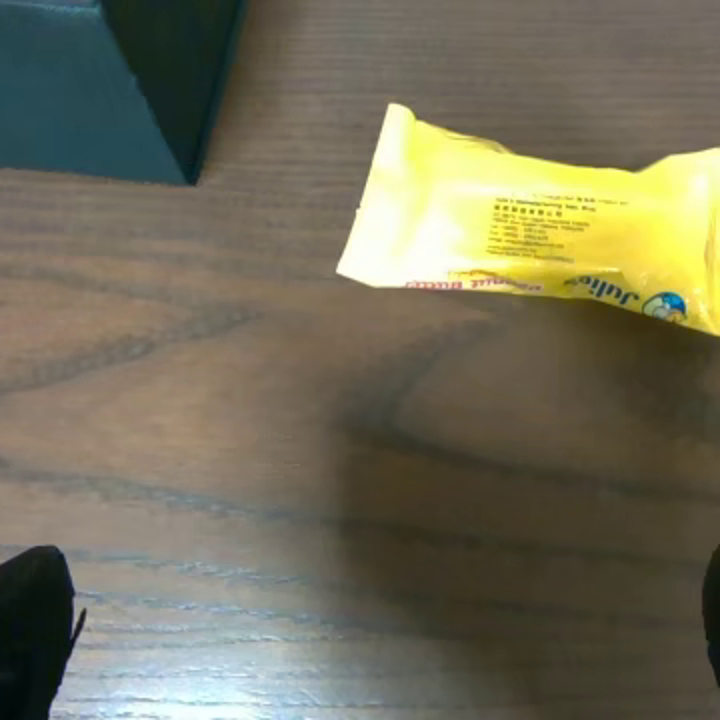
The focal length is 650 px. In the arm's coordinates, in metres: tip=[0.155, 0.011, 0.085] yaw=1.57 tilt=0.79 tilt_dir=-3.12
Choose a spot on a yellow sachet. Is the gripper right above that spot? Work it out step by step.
Yellow sachet: at (555, 223)
Going straight down, the gripper lands at: (386, 601)
Error right in the image ≈ 0.052 m
Error up in the image ≈ 0.108 m
Image right, in the arm's axes = (cos(yaw), sin(yaw)) = (cos(1.57), sin(1.57)) = (0.001, 1.000)
Image up, in the arm's axes = (-sin(yaw), cos(yaw)) = (-1.000, 0.001)
Move = error right · image right + error up · image up = 0.052 · (0.001, 1.000) + 0.108 · (-1.000, 0.001) = (-0.108, 0.052) m
Target = tip + move = (0.155, 0.011) + (-0.108, 0.052) = (0.047, 0.063) m
Distance to move = √((-0.108)² + 0.052²) = 0.120 m
Lined up (within 0.02 m)? 0.120 ≥ 0.02, so no
